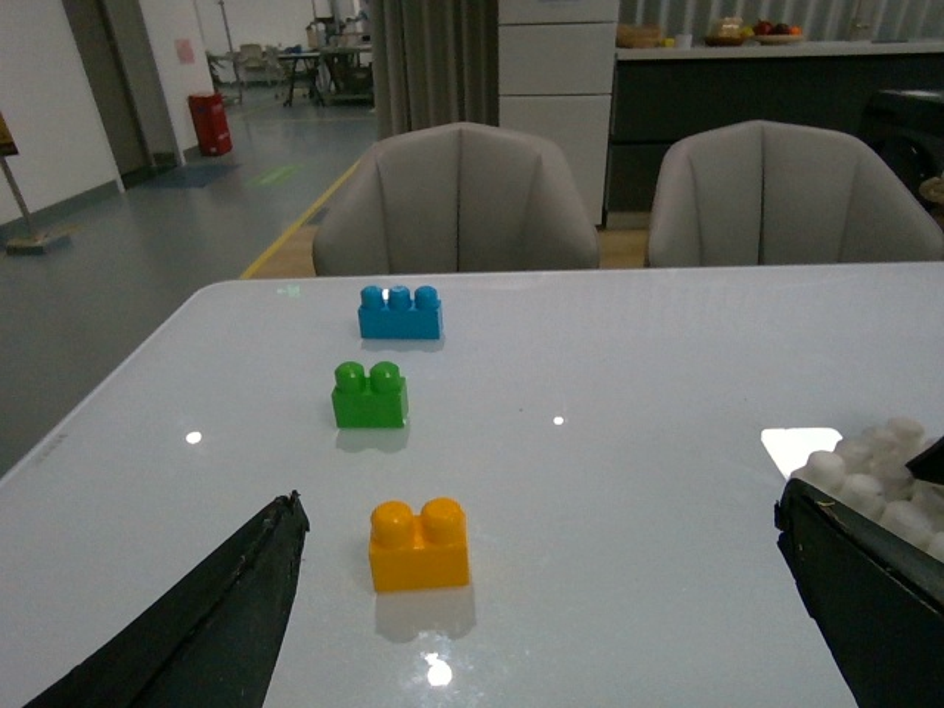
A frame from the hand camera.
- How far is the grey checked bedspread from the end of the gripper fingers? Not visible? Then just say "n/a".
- n/a
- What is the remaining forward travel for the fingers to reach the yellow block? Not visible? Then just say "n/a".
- 0.188 m
